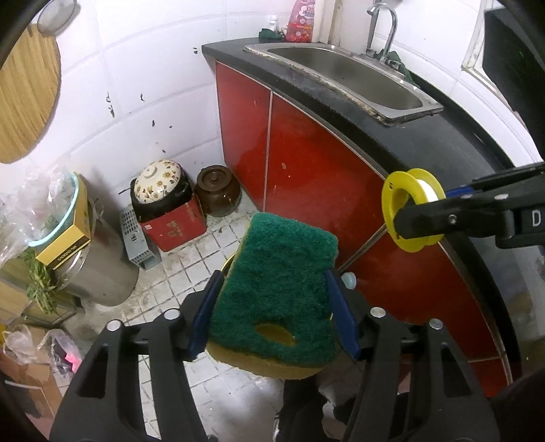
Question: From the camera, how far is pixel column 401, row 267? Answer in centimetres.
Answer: approx. 35.0 cm

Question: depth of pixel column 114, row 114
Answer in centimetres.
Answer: approx. 52.8 cm

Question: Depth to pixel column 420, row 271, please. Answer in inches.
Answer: approx. 12.0 in

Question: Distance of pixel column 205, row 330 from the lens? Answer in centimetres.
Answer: approx. 7.5 cm

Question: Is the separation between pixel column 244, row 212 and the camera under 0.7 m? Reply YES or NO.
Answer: NO

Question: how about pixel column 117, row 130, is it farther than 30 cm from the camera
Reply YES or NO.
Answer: YES

